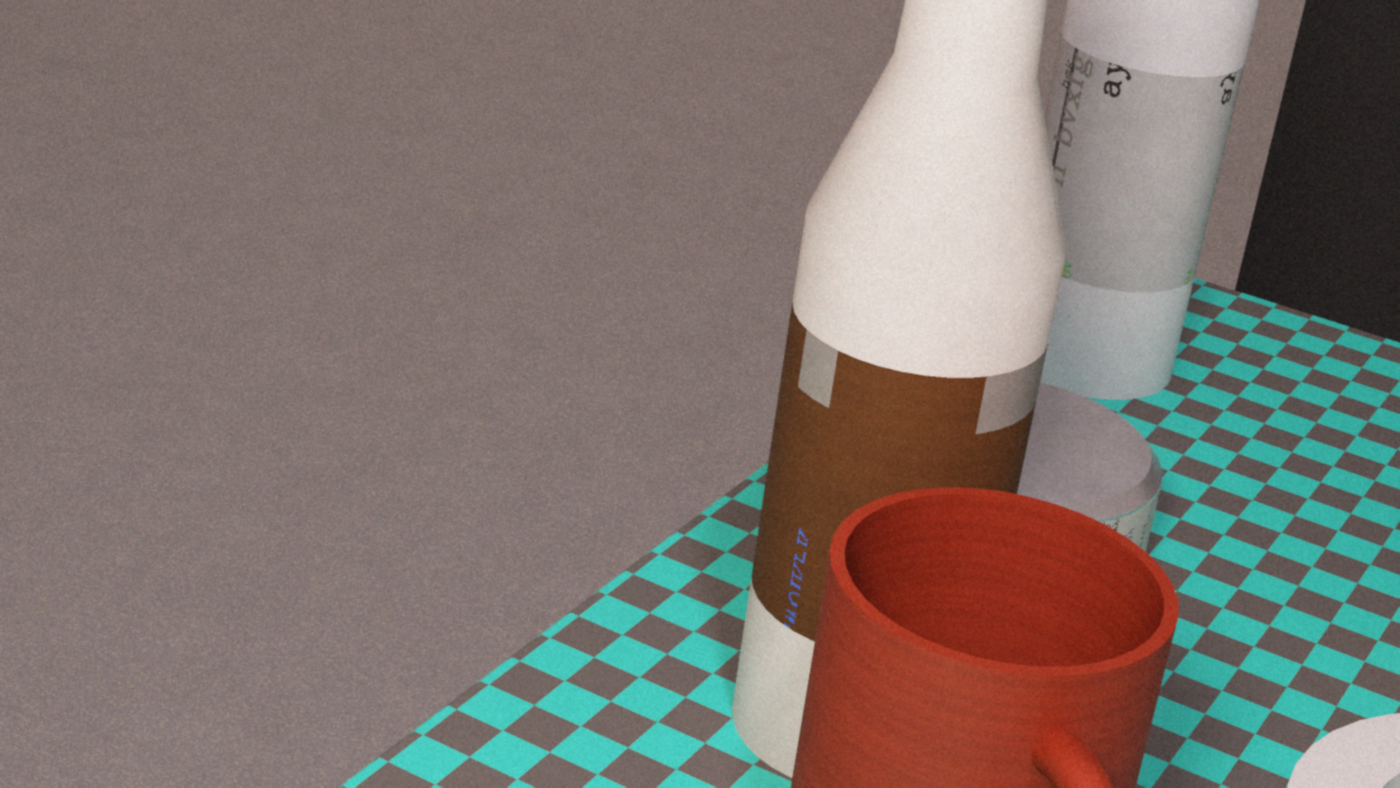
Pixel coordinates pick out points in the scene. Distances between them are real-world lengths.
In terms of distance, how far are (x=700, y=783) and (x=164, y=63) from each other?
10.445 ft

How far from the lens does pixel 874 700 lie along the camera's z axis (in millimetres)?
458

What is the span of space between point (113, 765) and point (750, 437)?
933 mm

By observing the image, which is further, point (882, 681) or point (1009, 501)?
point (1009, 501)

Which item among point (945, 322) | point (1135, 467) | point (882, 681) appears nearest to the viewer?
point (882, 681)

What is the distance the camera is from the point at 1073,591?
0.506 m

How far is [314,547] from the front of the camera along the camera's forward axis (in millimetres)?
2366

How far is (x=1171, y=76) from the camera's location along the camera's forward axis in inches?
28.43

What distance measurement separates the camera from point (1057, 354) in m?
0.771

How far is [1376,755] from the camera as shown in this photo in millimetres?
559

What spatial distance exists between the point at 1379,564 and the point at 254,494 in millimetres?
1880

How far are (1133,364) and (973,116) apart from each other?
29.3 centimetres

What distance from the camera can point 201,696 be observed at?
2.114 m

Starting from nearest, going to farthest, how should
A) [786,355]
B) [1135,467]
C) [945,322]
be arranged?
[945,322]
[786,355]
[1135,467]

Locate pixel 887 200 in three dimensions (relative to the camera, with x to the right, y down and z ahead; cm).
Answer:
(4.1, -4.2, 50.0)

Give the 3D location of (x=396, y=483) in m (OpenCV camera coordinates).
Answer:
(-0.331, 0.097, 2.502)

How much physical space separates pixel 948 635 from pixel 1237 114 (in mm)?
3589

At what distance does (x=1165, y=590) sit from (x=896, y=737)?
0.067 meters

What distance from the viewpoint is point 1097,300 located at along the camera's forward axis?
75.8 centimetres

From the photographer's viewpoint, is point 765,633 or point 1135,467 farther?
point 1135,467

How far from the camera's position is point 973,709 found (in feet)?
1.467

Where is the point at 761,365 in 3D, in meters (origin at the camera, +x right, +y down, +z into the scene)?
(0.077, -0.036, 2.868)
